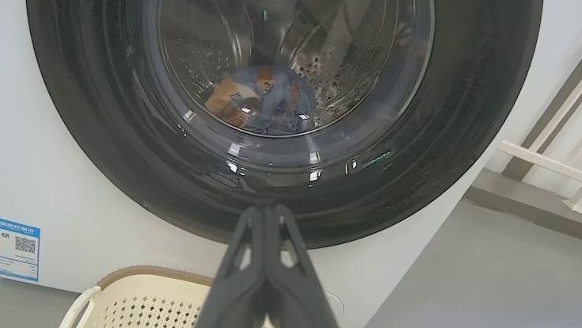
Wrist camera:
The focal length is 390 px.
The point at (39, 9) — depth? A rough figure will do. ~32 cm
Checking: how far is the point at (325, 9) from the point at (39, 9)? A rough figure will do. ~28 cm
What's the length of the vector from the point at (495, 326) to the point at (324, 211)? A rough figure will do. ~65 cm
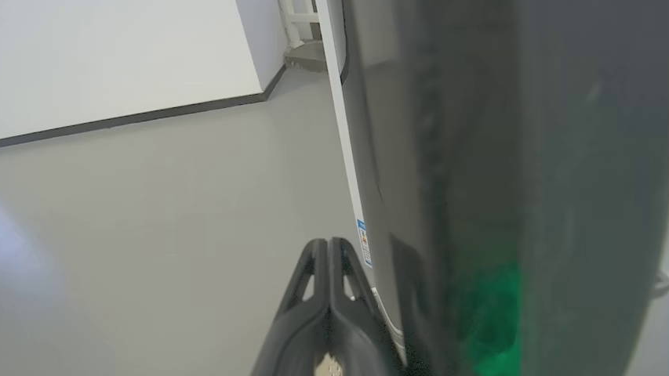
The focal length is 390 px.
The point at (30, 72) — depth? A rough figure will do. ~155 cm
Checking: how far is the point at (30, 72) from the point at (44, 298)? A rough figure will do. ~125 cm
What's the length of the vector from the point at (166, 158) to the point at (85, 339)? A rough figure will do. ~74 cm
